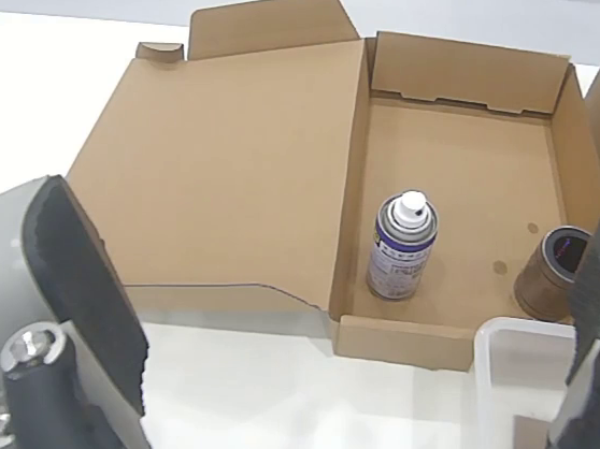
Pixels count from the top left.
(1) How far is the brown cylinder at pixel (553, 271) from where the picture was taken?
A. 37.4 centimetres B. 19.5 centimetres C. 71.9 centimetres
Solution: A
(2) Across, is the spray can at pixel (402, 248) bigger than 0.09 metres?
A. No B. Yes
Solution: A
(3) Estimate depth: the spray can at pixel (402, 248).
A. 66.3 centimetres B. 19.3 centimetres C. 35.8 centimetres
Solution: C
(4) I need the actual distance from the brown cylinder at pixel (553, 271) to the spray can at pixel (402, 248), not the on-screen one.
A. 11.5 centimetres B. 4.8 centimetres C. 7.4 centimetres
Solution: A
